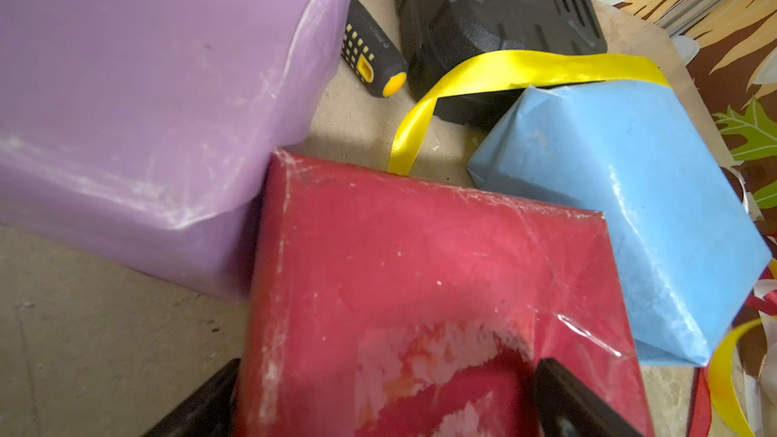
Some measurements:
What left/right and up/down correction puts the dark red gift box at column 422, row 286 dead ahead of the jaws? Correction is 0.3 inches to the right and 1.4 inches up.
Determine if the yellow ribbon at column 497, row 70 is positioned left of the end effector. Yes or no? No
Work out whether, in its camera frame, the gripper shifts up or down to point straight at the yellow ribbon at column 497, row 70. It has to go up to point at the yellow ribbon at column 497, row 70.
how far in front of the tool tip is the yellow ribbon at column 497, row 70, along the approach Approx. 3.8 inches.
